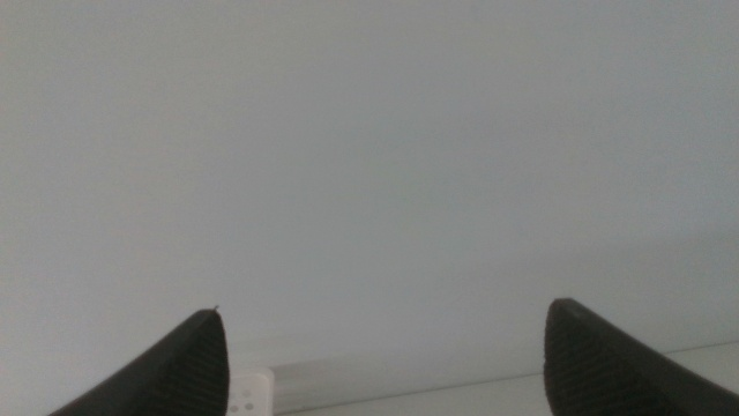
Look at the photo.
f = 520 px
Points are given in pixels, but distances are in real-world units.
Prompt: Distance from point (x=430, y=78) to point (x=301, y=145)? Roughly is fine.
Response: Around 141 millimeters

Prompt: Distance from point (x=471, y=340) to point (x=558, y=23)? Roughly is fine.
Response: Around 376 millimeters

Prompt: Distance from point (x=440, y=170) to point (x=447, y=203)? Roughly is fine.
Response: Around 41 millimeters

